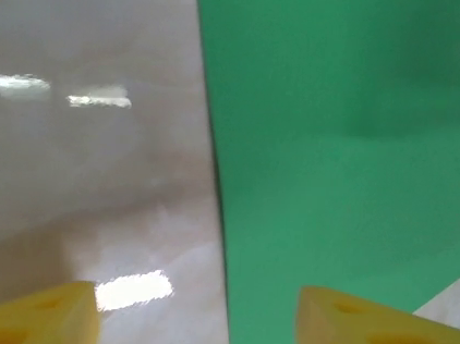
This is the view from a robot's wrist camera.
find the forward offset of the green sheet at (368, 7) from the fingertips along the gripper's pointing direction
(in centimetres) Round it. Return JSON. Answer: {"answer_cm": 7}
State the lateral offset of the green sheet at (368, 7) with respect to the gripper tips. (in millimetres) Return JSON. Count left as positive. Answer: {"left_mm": -54}
